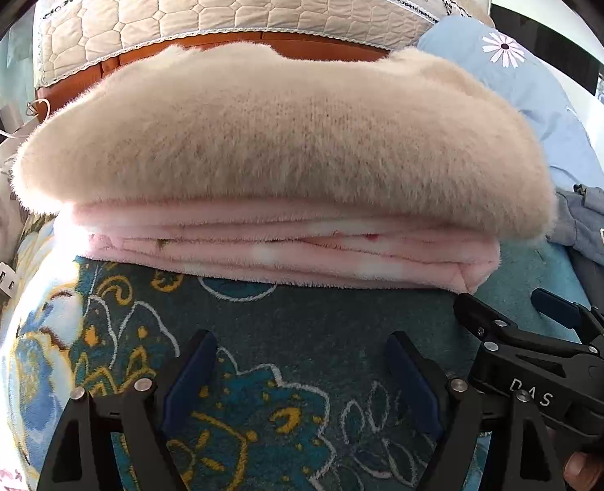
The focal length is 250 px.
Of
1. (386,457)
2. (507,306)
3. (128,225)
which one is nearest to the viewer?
(386,457)

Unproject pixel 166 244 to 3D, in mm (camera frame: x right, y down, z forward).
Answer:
(-72, -1, 120)

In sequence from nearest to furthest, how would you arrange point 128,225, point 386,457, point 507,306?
1. point 386,457
2. point 128,225
3. point 507,306

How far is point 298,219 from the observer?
0.112 m

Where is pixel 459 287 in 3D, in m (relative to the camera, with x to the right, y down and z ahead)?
(0.097, 0.024, 0.132)

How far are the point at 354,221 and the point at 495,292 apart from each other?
0.426ft

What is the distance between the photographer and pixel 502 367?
6.6 cm

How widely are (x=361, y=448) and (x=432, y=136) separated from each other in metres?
0.130

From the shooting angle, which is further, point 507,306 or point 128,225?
point 507,306

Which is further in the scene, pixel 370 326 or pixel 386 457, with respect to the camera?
pixel 370 326

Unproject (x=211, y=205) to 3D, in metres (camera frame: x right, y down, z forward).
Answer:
(-0.040, -0.018, 0.106)

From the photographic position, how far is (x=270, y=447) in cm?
7.5

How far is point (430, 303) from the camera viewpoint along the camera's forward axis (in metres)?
0.133

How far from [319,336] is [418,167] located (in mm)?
87

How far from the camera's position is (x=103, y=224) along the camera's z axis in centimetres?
10.8

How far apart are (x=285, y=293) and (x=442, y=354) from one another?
9.2 cm

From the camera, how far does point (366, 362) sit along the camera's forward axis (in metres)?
0.106

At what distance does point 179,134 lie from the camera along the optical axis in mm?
82

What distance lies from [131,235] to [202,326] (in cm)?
6.4

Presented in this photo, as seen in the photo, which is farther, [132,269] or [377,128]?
[132,269]

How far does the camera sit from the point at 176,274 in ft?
0.432

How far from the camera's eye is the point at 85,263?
123 millimetres

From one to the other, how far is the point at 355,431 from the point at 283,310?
6.8 centimetres
